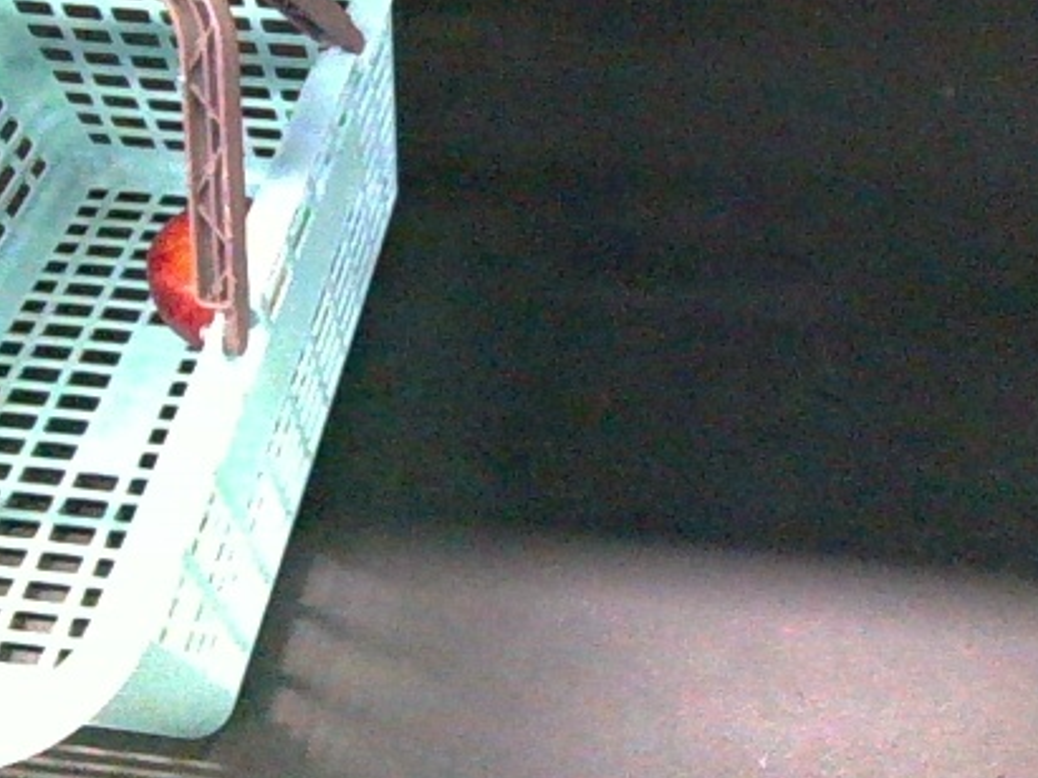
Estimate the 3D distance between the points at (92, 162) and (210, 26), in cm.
39.3
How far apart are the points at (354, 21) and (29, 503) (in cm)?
30.9
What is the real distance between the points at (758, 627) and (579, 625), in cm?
8.4
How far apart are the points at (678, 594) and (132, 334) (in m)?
0.34
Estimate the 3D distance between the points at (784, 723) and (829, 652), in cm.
4.0
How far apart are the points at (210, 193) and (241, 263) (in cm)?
2.6
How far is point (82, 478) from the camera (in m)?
0.51
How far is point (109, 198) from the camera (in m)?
0.61
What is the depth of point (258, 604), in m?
0.44
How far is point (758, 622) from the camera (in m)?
0.46
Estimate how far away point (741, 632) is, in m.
0.46
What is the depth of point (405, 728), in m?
0.44
